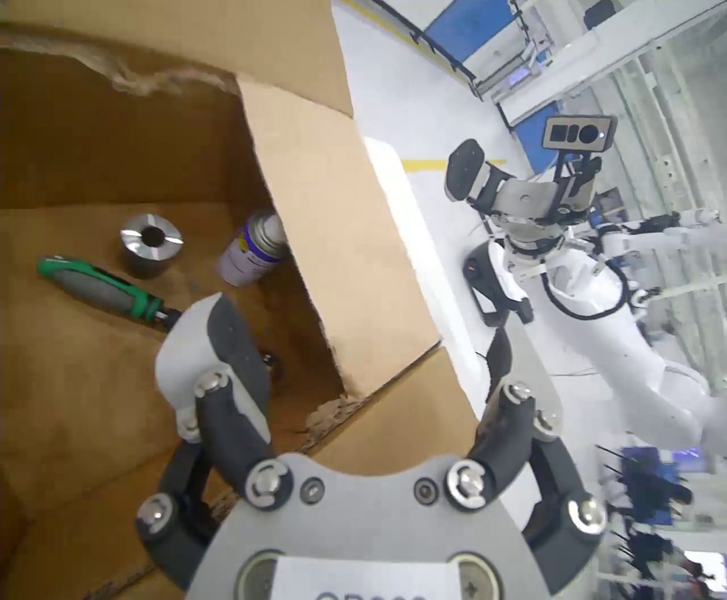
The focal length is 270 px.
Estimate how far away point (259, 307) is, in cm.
30.0
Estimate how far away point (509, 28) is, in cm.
335.4
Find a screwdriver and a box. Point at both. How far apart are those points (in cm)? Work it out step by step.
Screwdriver: pixel (99, 289), depth ≈ 18.6 cm
Box: pixel (318, 188), depth ≈ 19.6 cm
Difference in the image plane ≈ 17.6 cm
Depth difference = 19.6 − 18.6 = 1.0 cm
Total distance = √(difference in the image plane² + depth difference²) = √(17.6² + 1.0²) = 17.6 cm
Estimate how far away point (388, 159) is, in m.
0.615
